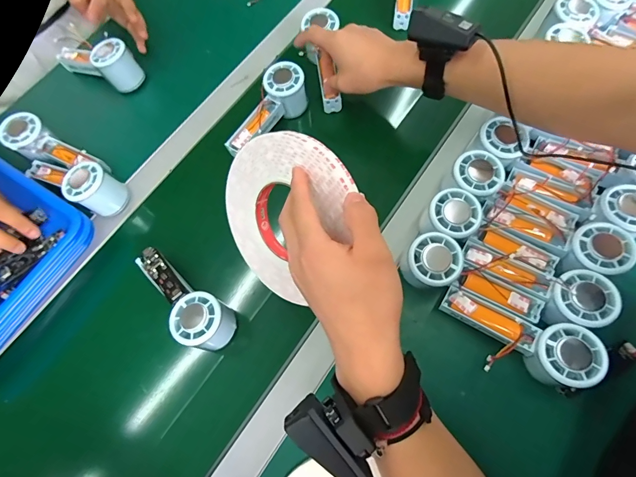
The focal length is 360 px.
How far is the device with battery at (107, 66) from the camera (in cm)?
58.0
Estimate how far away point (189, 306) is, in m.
0.402
